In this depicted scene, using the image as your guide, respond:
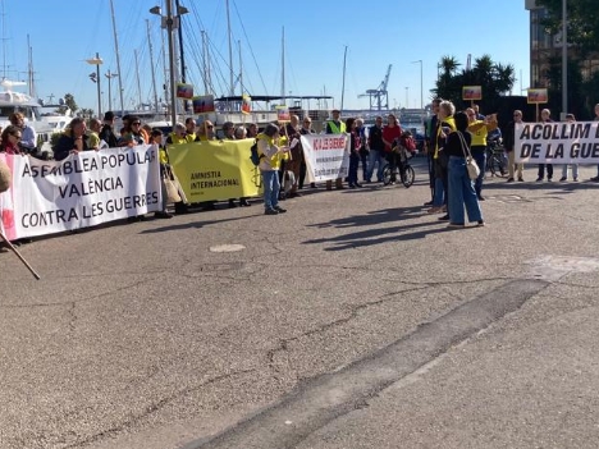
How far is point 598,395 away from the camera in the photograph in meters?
4.84

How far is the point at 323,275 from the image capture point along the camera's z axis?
346 inches

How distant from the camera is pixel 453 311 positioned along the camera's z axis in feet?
23.1

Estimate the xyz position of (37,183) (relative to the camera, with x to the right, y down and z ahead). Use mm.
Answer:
(-4108, -646, 12418)

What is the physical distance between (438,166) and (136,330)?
749cm

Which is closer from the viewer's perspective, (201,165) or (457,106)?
(201,165)

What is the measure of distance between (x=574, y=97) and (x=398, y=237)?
4193 centimetres

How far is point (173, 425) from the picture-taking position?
4807 mm

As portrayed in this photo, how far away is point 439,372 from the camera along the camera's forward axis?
544 cm

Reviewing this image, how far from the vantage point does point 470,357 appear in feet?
18.8

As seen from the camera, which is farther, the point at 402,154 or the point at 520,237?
the point at 402,154

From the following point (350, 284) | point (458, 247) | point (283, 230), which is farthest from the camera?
point (283, 230)

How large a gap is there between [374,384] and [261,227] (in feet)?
25.1

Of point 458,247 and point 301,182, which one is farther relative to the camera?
point 301,182

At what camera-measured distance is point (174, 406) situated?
511 centimetres

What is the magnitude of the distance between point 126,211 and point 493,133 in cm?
1018

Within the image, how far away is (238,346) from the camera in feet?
20.8

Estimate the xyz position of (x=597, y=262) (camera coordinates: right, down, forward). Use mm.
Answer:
(3427, 442, 8795)

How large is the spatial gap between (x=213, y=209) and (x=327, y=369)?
10498mm

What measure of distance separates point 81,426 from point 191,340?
5.80 ft

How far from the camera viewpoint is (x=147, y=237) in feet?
40.8

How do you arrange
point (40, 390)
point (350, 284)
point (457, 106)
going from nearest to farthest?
point (40, 390)
point (350, 284)
point (457, 106)

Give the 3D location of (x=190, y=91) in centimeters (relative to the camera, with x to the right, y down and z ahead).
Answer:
(-331, -404, 2368)
